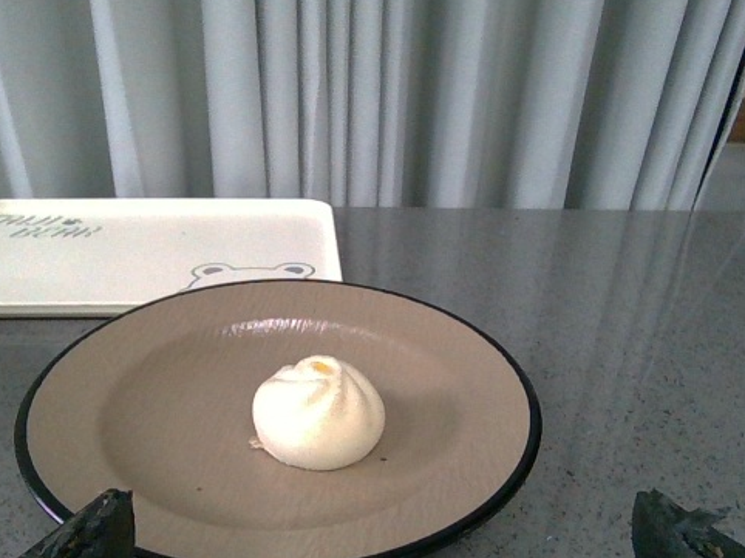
Q: Set the gripper width for the bun: how wide is it, in centimeters? Just the number.
A: 5.8
Q: Range to the bun, in centimeters? Just the number.
A: 25.1
